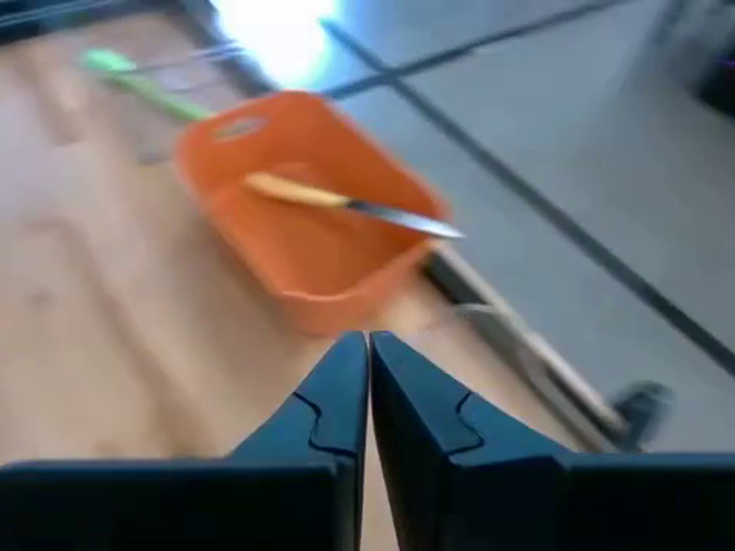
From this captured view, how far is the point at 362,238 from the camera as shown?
0.452m

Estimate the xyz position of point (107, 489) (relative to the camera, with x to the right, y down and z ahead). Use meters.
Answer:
(-0.018, 0.015, 0.033)

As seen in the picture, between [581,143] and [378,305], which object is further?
[581,143]

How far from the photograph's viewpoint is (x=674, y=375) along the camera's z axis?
4.798 ft

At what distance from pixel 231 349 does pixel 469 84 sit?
2.066 meters

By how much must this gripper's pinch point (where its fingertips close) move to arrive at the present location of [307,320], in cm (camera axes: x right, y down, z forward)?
(-4.6, 1.5, 25.0)

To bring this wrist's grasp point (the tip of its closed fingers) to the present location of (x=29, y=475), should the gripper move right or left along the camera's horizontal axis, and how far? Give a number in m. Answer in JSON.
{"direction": "left", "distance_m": 0.025}

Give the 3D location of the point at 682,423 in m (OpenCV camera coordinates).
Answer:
(0.832, 0.392, 1.381)

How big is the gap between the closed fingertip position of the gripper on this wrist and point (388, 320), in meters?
0.304

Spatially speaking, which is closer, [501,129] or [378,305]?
[378,305]

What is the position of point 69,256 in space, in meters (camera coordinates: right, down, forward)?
(-0.251, -0.016, 0.400)

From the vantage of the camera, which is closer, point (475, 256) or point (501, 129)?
point (475, 256)

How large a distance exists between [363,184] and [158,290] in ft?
0.644

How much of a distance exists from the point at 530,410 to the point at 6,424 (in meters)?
0.373

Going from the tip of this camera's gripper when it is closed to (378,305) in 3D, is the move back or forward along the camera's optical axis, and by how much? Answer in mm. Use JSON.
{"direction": "forward", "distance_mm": 302}

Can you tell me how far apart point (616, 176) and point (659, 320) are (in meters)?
0.626

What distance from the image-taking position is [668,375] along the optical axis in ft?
4.787

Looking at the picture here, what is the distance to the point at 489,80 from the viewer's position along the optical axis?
7.265 feet

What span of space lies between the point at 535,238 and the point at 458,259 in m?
1.332

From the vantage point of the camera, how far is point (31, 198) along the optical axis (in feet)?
1.405

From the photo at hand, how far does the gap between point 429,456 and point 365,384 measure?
16 millimetres

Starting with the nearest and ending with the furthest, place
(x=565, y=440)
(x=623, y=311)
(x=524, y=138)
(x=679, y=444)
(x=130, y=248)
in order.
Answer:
(x=565, y=440) < (x=130, y=248) < (x=679, y=444) < (x=623, y=311) < (x=524, y=138)

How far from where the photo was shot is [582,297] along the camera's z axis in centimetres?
157.6

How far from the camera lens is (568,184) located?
6.143 ft

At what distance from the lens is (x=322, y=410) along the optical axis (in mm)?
70

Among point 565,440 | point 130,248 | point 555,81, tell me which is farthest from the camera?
point 555,81

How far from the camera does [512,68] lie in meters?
2.298
